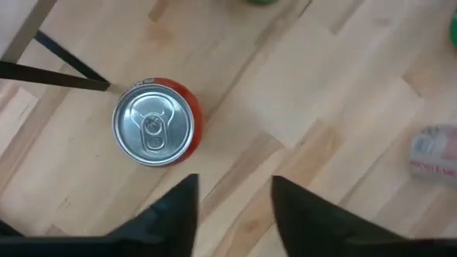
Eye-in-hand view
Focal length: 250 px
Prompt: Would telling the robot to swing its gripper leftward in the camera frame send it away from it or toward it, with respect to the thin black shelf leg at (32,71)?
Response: Toward it.

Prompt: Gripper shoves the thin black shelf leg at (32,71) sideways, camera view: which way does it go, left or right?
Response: Left.

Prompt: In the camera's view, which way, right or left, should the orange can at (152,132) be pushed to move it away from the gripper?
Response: Left.

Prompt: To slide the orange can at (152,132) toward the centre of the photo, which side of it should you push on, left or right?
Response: Left.

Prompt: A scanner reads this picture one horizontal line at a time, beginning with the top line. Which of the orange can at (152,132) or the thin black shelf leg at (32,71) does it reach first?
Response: The thin black shelf leg.

